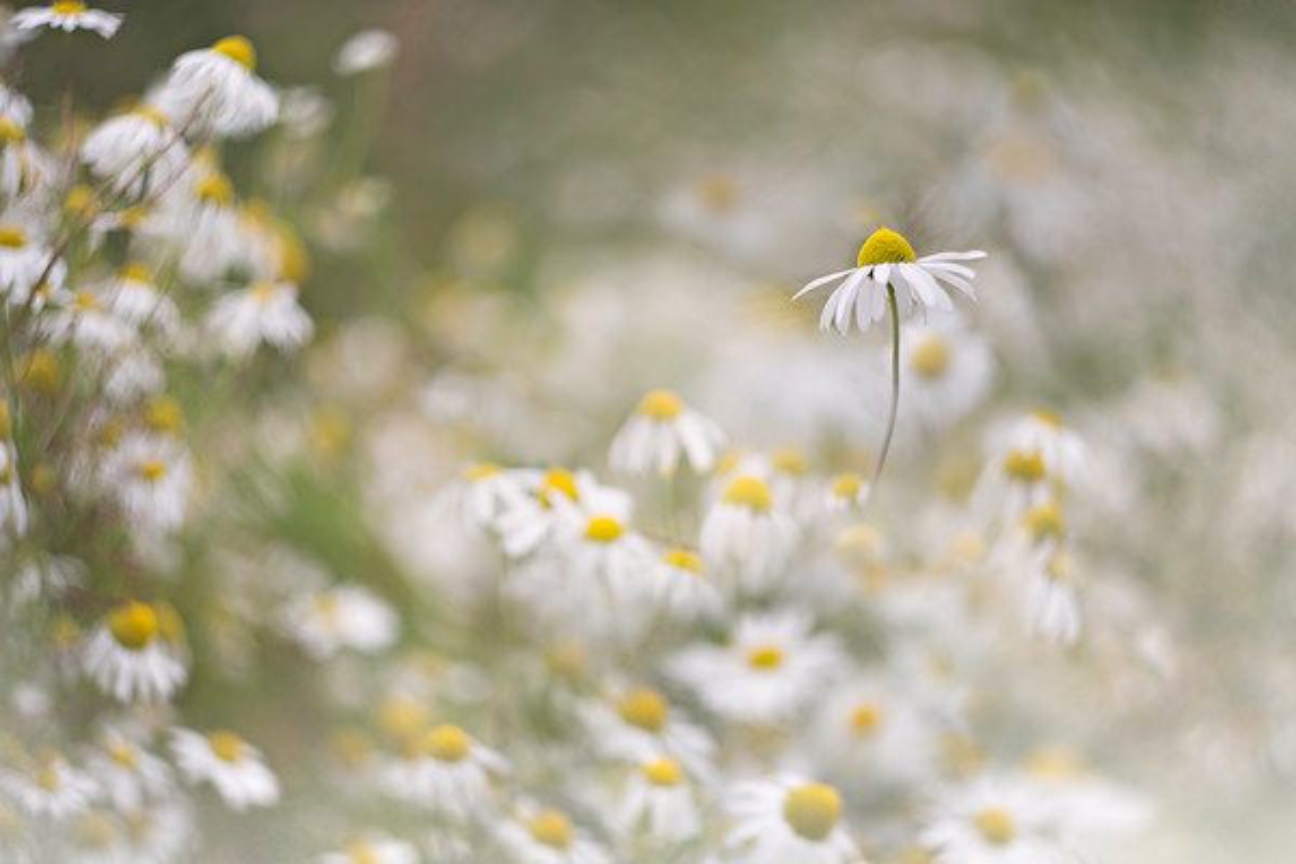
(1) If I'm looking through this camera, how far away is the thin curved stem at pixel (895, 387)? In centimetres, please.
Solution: Approx. 21.1 centimeters
